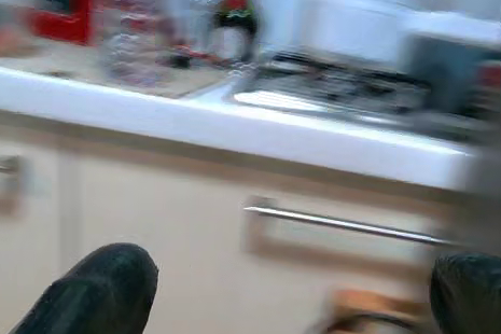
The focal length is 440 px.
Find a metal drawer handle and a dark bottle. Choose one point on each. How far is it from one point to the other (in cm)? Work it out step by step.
Metal drawer handle: pixel (264, 207), depth ≈ 43.9 cm
Dark bottle: pixel (235, 23), depth ≈ 80.1 cm
Offset across the image ≈ 36.1 cm
Depth offset = 80.1 - 43.9 = 36.2 cm
Straight-line distance = √(offset across the image² + depth offset²) = √(36.1² + 36.2²) = 51.1 cm
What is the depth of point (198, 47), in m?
0.858
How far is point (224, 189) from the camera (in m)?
0.445
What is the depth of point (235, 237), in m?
0.465
